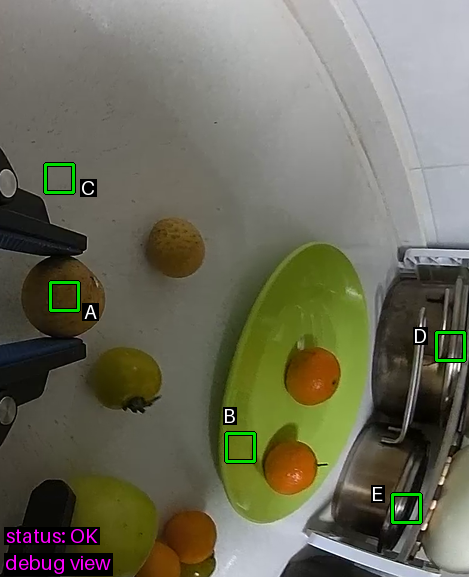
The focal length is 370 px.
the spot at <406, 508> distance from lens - 34.1 centimeters.
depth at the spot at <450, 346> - 36.1 centimeters.
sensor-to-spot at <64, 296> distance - 10.3 centimeters.
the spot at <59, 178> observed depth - 13.5 centimeters.
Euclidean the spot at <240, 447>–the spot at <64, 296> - 15.8 centimeters.
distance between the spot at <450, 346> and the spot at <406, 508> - 19.1 centimeters.
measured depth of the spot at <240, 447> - 21.4 centimeters.
